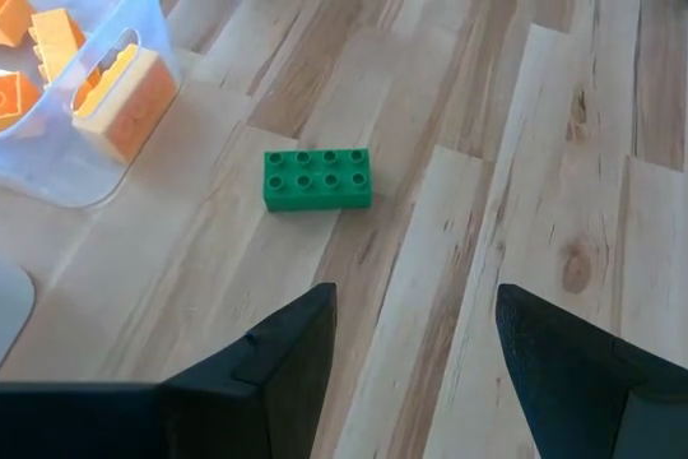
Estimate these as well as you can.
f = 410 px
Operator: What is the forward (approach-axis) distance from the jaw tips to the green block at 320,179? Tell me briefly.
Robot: 0.148 m.
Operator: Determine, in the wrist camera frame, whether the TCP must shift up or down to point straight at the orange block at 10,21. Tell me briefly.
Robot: It has to go up to point at the orange block at 10,21.
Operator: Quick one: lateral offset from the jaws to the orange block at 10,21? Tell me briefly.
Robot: From here, 0.261 m to the left.
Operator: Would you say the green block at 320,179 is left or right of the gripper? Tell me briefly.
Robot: My answer: left.
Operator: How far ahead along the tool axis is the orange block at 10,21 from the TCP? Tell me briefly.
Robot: Approximately 0.207 m.
